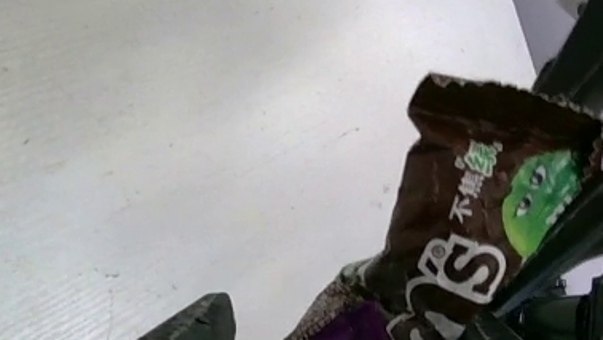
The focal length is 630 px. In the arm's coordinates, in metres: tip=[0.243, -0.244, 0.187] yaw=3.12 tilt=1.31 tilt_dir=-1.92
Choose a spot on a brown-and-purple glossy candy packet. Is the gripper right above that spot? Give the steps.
Brown-and-purple glossy candy packet: pixel (437, 307)
Where the gripper would land: (338, 311)
Offset right in the picture ≈ -0.004 m
Offset up in the picture ≈ -0.003 m
Picture right, in the arm's axes = (cos(yaw), sin(yaw)) = (cos(3.12), sin(3.12)) = (-1.000, 0.022)
Picture up, in the arm's axes = (-sin(yaw), cos(yaw)) = (-0.022, -1.000)
Move = offset right * picture right + offset up * picture up = -0.004 * (-1.000, 0.022) + (-0.003) * (-0.022, -1.000) = (0.004, 0.003) m
Target = tip + move = (0.243, -0.244) + (0.004, 0.003) = (0.247, -0.241) m
Length of the move = sqrt(0.004^2 + 0.003^2) = 0.005 m
Lined up (within 0.02 m)? 0.005 < 0.02, so yes
